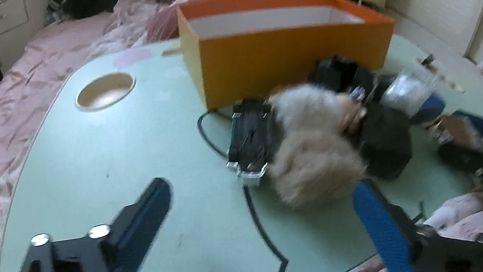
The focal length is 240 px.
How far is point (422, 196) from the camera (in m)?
0.156
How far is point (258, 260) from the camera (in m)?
0.122
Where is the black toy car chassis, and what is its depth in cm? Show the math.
Pixel: (250, 137)
Edge pixels: (231, 139), (275, 144)
Span in the image = sqrt((275 - 231)^2 + (144 - 139)^2) = 44 px
Real span ≈ 2.9 cm
Distance = focal length * real span / span in the image = 240 * 2.9 / 44 = 15.8 cm
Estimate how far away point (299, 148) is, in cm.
14.1
